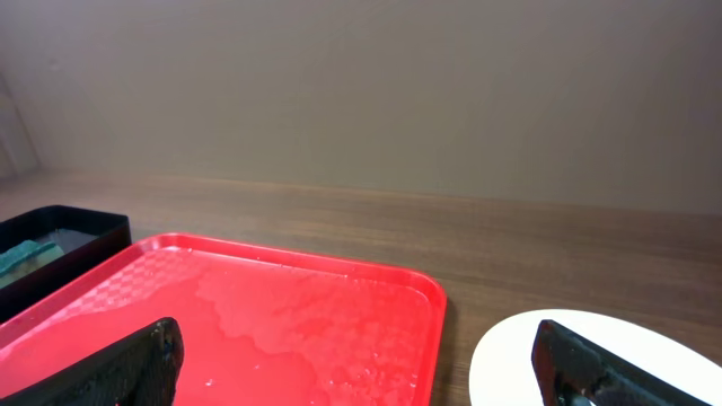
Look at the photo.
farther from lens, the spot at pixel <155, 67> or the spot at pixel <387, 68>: spot at pixel <155, 67>
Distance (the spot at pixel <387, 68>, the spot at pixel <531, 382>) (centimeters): 45.6
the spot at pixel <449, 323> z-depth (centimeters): 35.3
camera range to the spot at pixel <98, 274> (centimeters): 43.4
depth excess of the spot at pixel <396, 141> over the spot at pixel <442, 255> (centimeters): 15.1
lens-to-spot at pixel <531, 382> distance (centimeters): 28.5
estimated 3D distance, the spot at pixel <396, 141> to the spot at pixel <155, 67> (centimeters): 47.3
